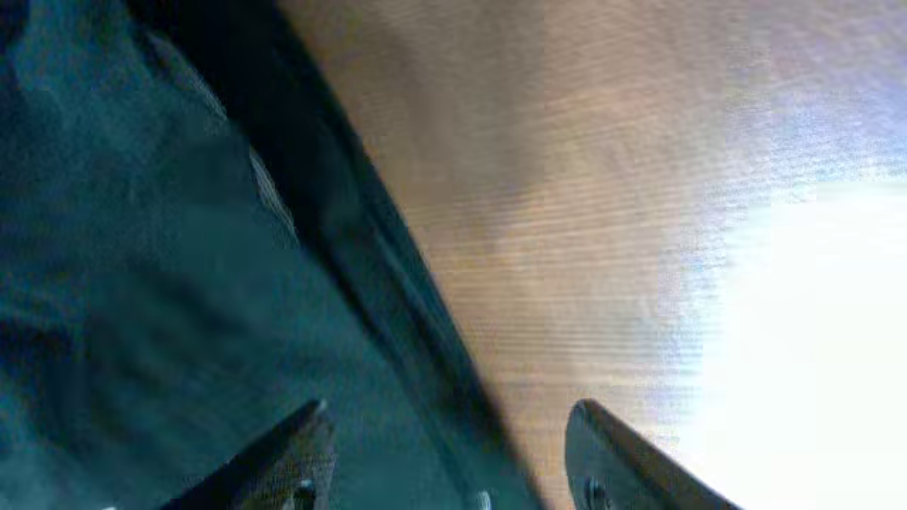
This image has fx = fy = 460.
Operator: What's the lateral misalignment of the shorts at (x=143, y=285) relative to the jaws, in m?
Robot: 0.129 metres left
Operator: Would a 0.12 metres advance of the TCP along its approach vector fall short of the shorts at (x=143, y=285)?
Robot: no
